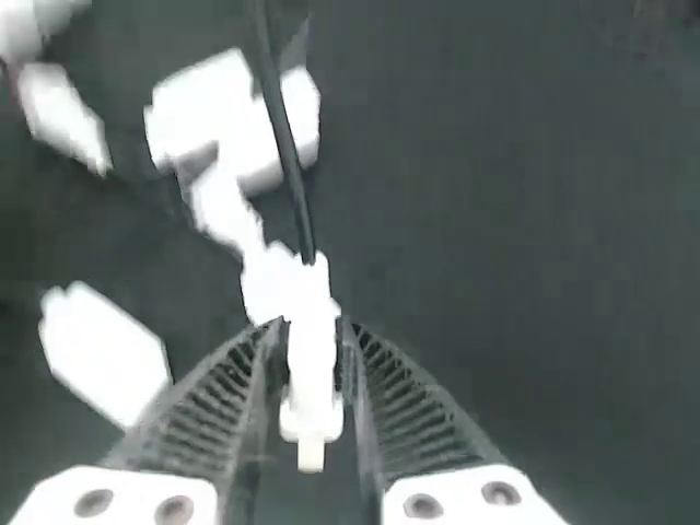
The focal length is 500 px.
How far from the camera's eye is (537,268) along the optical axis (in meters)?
0.297

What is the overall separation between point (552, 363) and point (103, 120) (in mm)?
282

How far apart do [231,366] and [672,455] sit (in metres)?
0.296

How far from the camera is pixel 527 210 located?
304 millimetres

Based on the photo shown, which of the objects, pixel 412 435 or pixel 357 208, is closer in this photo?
pixel 412 435

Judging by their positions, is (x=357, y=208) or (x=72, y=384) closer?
(x=72, y=384)

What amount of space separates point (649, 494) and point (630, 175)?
0.192m

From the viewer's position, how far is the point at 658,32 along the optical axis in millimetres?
352

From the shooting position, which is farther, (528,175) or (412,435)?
(528,175)

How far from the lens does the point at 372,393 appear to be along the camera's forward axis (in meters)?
0.101

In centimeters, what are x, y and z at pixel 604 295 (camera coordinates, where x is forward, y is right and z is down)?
(30.2, 15.8, 2.4)

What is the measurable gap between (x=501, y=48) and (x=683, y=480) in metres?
0.283

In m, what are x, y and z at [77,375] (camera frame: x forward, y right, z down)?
(0.227, -0.121, 0.055)

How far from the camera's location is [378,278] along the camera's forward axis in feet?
0.908

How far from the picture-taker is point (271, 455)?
0.807 ft

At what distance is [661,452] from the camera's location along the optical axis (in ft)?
0.940

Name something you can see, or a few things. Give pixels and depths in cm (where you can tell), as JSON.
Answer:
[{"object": "white two-prong plug", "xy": [304, 373], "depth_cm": 12.0}, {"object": "black cord", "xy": [286, 143]}, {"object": "white socket block", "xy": [235, 115], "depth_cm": 25.3}]

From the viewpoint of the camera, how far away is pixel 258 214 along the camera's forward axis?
270 mm
